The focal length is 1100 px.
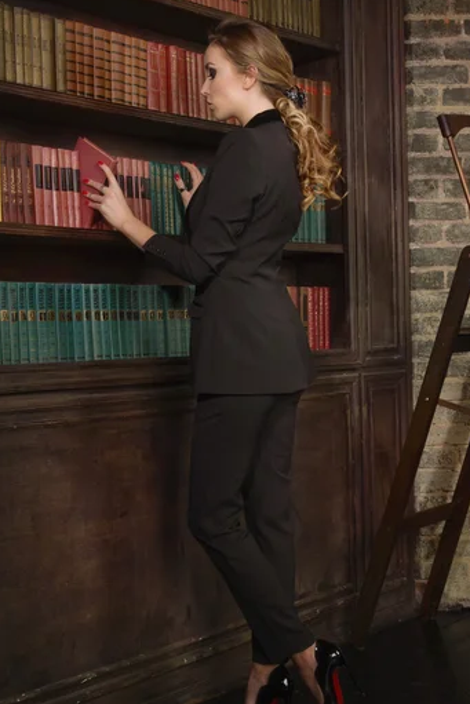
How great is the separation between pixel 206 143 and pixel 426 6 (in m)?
1.01

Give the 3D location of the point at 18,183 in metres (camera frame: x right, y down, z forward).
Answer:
(-0.56, -0.44, 2.85)

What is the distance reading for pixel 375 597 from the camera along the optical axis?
3.50 meters

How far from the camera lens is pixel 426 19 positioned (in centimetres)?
390

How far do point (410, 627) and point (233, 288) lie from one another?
1.68 metres

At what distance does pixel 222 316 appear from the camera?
258 centimetres

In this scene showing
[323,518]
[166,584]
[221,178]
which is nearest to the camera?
[221,178]

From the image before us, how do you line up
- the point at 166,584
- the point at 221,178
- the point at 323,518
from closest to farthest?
the point at 221,178
the point at 166,584
the point at 323,518

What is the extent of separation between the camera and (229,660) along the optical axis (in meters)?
3.20

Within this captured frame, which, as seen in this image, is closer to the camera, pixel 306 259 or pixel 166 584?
pixel 166 584

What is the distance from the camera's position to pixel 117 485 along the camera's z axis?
2.92 meters

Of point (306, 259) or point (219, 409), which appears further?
point (306, 259)

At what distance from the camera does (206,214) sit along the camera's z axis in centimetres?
253

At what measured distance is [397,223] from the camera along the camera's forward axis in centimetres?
385

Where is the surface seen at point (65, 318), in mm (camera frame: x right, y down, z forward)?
(-447, -87, 2903)

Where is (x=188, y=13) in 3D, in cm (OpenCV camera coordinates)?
(-14, -100, 325)

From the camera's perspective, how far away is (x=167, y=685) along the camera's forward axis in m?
2.99

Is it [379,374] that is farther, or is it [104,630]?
[379,374]

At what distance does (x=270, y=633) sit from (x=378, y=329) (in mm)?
1464

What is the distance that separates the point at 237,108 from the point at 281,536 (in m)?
1.06

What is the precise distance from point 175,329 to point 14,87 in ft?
2.69

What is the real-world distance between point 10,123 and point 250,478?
1217 millimetres

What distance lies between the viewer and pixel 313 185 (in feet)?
8.94
